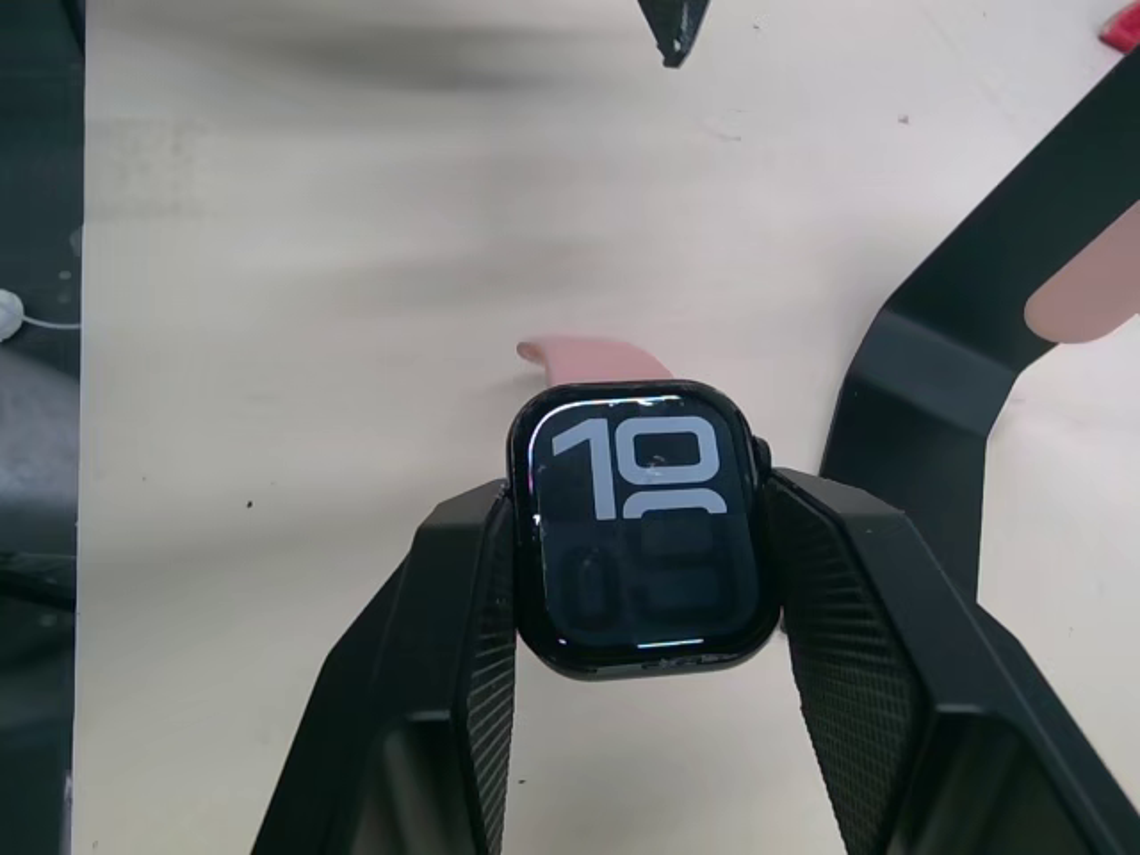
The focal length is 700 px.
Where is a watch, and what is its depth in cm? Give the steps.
Location: (643, 569)
Opposite edges: (632, 381), (652, 672)
Size in pixels = sqrt((652 - 632)^2 + (672 - 381)^2) = 292 px
Real size ≈ 3.9 cm
Distance from the camera = focal length * real size / size in pixels = 700 * 3.9 / 292 = 9.3 cm
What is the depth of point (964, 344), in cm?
23.5
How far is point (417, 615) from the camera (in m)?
0.065
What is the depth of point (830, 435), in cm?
22.0
